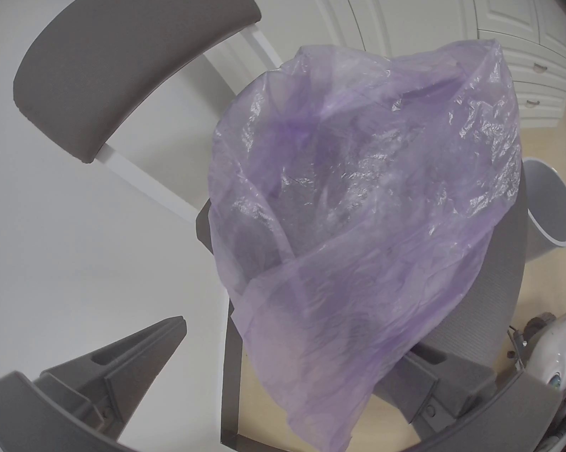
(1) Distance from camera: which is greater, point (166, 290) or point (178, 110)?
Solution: Point (178, 110)
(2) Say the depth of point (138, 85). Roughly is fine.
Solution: Approximately 6 in
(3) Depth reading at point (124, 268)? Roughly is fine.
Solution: Approximately 11 in
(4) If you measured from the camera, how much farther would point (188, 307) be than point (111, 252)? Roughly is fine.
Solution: Approximately 7 in
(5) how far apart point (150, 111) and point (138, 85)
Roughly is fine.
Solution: Approximately 15 in
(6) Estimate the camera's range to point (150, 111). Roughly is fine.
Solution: Approximately 16 in
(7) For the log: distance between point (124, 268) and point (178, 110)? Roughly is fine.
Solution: Approximately 21 in
